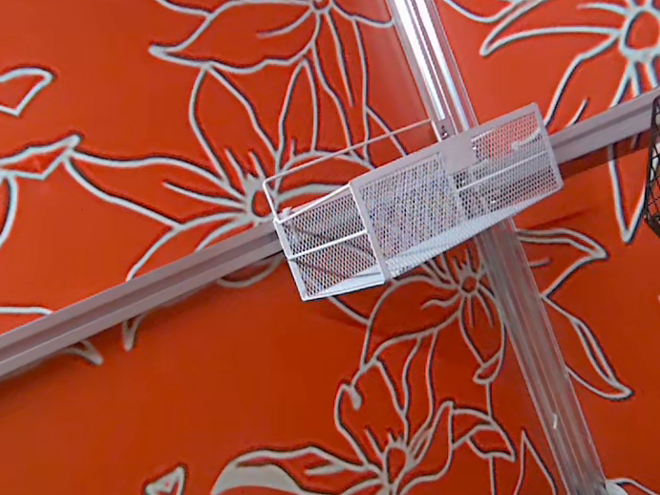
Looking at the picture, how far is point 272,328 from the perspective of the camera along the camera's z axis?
662 mm

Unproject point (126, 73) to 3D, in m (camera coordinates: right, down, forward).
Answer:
(-0.204, -0.159, 0.633)

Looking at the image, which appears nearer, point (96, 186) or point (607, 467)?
point (96, 186)

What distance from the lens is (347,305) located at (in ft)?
2.353

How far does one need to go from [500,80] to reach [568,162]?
12.0cm

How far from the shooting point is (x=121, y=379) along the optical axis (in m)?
0.566

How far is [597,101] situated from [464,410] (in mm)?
343

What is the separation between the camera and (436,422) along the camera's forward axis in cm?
75.3

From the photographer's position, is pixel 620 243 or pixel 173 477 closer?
pixel 173 477

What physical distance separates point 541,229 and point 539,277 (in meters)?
0.057

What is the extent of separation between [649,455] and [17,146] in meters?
0.751

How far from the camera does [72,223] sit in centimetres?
57.3

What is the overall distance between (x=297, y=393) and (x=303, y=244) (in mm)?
146

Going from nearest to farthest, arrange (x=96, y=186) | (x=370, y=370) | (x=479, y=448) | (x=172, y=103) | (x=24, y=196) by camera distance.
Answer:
(x=24, y=196), (x=96, y=186), (x=172, y=103), (x=370, y=370), (x=479, y=448)

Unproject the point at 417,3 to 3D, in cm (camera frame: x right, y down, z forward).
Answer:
(9.9, -27.2, 82.9)

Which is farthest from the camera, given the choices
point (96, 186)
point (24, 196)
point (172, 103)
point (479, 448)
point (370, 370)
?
point (479, 448)

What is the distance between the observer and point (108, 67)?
62.3cm

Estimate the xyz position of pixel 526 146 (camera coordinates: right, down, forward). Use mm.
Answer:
(192, -91, 690)

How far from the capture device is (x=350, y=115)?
0.771 meters

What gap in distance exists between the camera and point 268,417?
640 mm

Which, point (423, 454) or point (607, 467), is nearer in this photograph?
point (423, 454)

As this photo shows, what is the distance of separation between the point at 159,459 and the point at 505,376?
0.452 meters

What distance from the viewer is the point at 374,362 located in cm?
72.3
